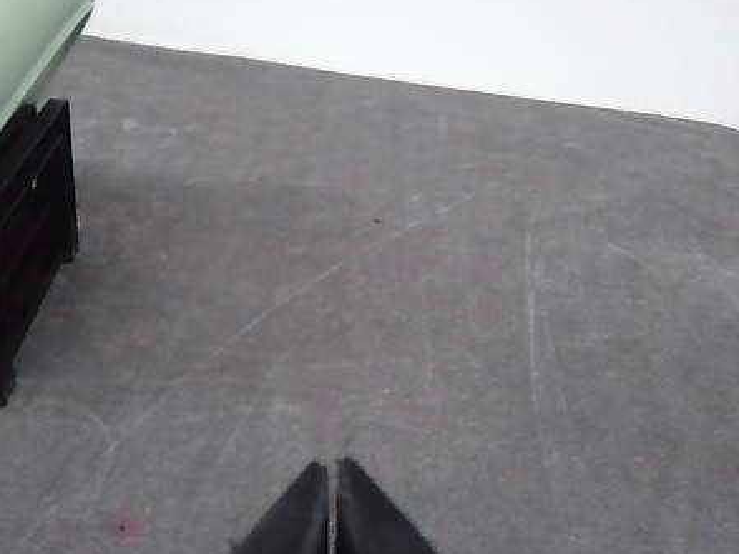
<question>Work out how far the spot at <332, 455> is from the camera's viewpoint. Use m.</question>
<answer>Approximately 0.284 meters.</answer>
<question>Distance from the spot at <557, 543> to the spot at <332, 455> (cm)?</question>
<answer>Around 8.6 centimeters, point to point.</answer>
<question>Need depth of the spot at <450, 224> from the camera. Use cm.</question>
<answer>I'd estimate 46.9 centimeters.</answer>
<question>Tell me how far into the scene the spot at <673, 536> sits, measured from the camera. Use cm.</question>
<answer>Roughly 27.8 centimeters.</answer>
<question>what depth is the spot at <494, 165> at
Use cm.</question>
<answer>It's about 56.3 centimeters away.</answer>
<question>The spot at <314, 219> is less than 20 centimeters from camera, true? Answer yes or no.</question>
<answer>No.</answer>
